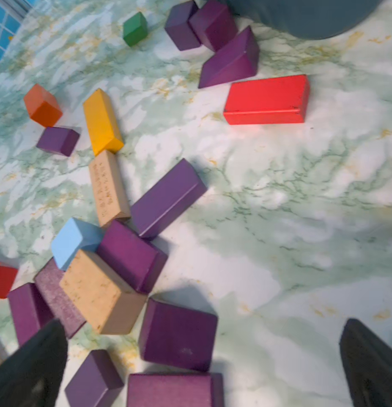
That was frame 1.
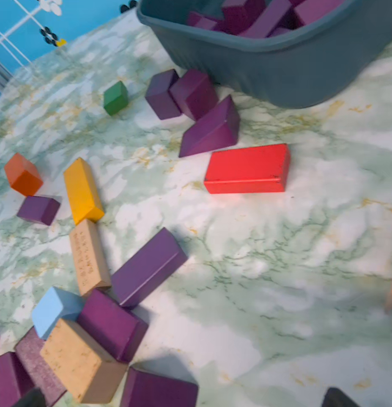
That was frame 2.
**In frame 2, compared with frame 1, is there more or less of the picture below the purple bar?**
less

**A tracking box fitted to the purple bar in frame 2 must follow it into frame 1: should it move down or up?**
up

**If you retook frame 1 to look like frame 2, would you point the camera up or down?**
up

